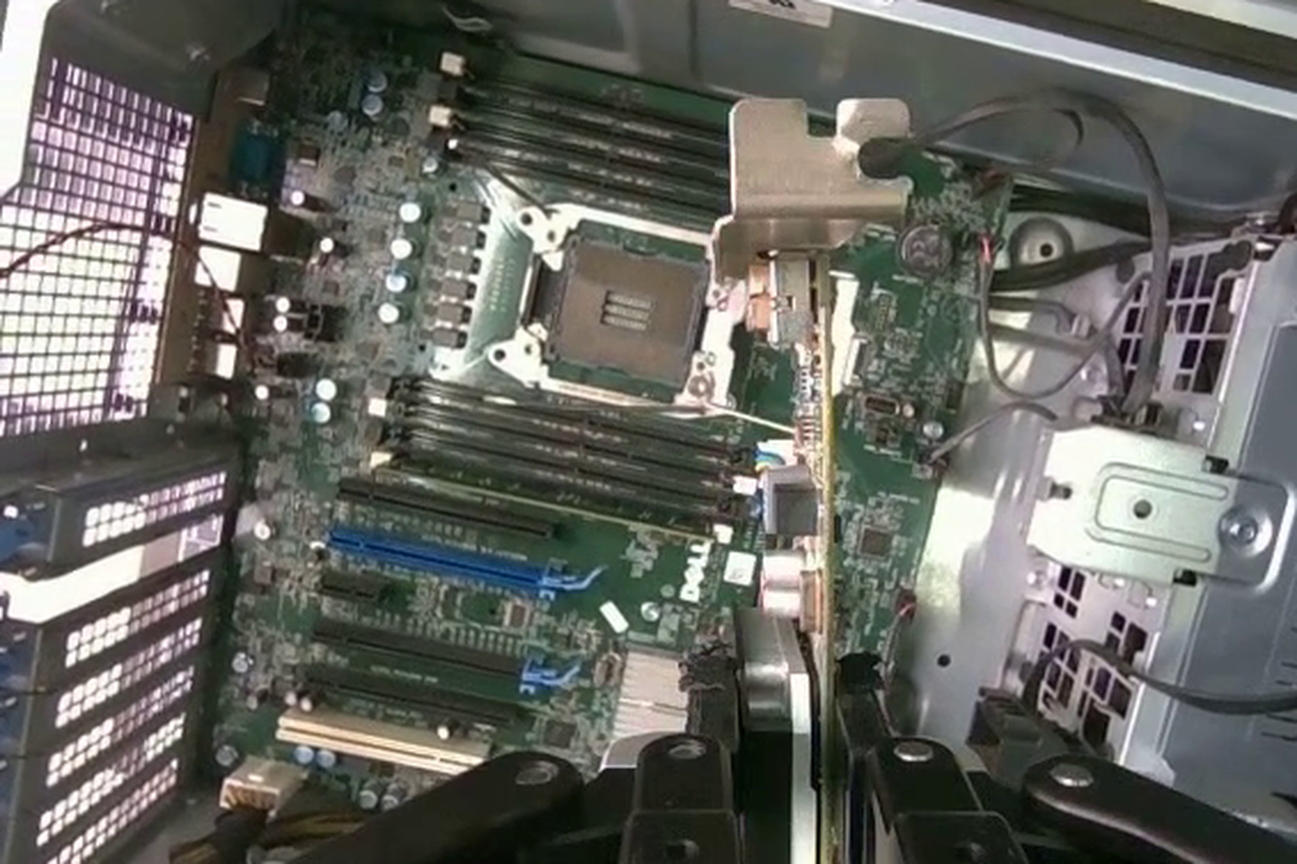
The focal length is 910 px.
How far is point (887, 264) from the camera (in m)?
0.37
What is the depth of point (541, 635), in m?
0.38
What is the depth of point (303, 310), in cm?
36.0
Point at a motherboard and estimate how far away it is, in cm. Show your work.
Location: (532, 434)
Edge pixels: (251, 377), (922, 547)
Size in pixels = sqrt((922 - 251)^2 + (547 - 377)^2) = 692 px
Physical size: about 28.5 cm
Depth = focal length * physical size / size in pixels = 910 * 28.5 / 692 = 37.5 cm
